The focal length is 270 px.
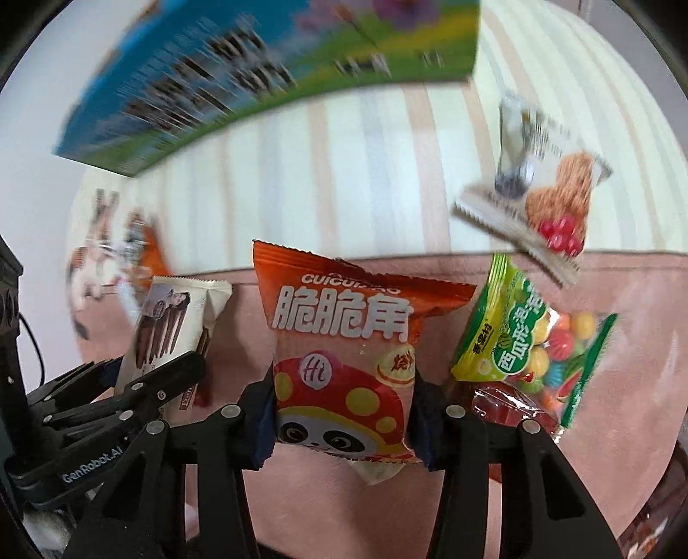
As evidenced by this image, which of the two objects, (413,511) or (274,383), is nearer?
(274,383)

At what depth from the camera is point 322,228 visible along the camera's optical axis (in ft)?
0.49

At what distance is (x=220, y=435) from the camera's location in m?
0.06

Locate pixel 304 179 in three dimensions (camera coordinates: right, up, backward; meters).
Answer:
(-0.023, 0.067, -0.151)

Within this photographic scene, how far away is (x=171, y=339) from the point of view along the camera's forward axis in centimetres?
14.3

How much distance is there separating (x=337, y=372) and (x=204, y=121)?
208 mm

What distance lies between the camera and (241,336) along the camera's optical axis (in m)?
0.18

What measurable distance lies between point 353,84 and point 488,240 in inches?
5.09

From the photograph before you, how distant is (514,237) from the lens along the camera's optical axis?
0.371 feet

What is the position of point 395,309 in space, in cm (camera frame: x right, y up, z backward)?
(1.7, -0.6, -8.2)

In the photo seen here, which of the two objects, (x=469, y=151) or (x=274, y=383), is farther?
(x=469, y=151)

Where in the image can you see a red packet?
(508,404)

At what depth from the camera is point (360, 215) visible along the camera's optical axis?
0.14m

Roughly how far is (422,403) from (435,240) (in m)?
0.08

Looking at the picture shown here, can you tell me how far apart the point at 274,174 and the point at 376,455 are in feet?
0.54

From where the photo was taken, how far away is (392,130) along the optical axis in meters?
0.13

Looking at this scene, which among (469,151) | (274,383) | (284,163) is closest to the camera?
(274,383)

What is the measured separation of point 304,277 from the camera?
0.09 metres
